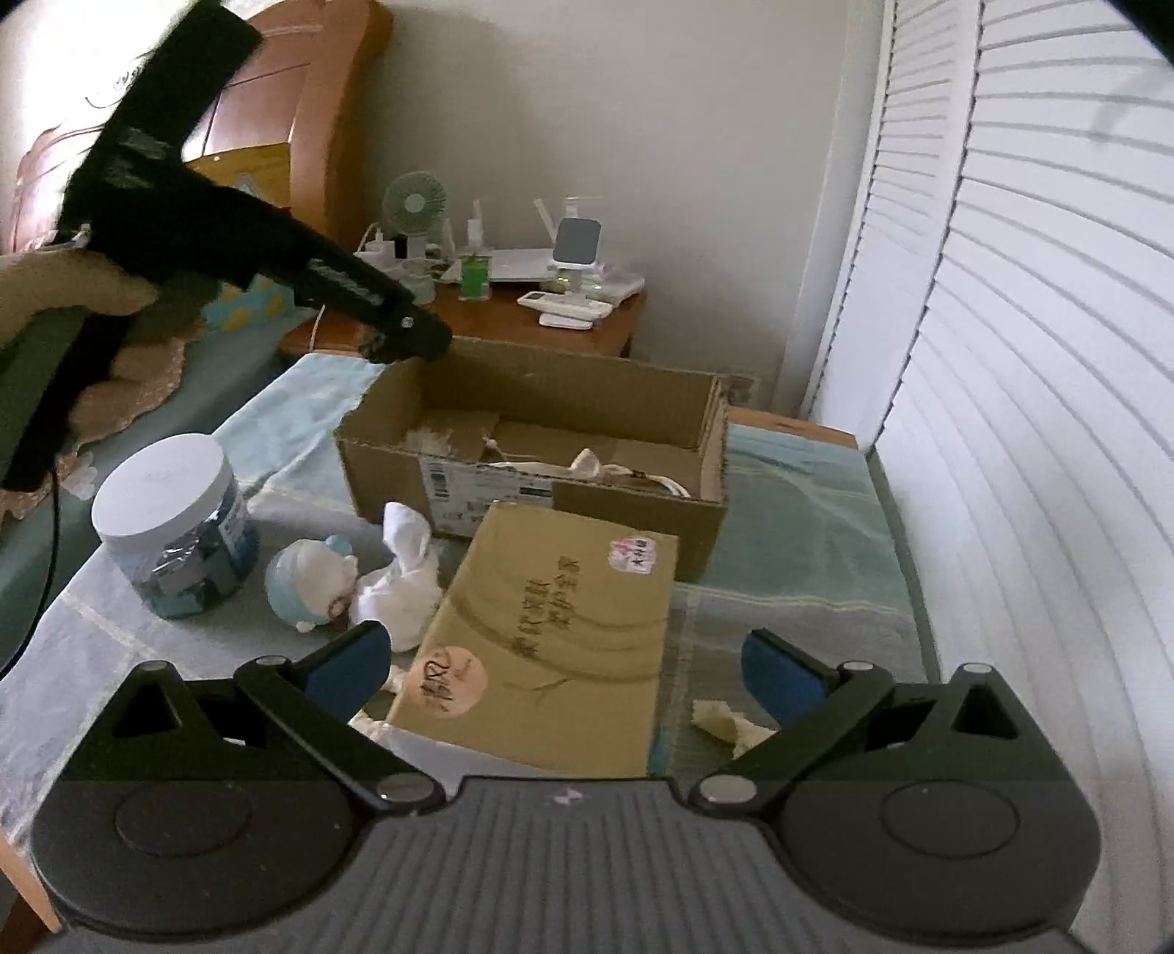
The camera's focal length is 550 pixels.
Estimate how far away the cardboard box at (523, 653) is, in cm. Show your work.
Real size ≈ 9.2 cm
Edges: (426, 634), (658, 681)
Size in pixels = √((658 - 426)² + (681 - 634)²) = 237 px
Depth = focal length × real size / size in pixels = 550 × 9.2 / 237 = 21.4 cm
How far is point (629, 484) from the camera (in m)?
0.368
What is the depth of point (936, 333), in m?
0.360
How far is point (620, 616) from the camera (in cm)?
22.1
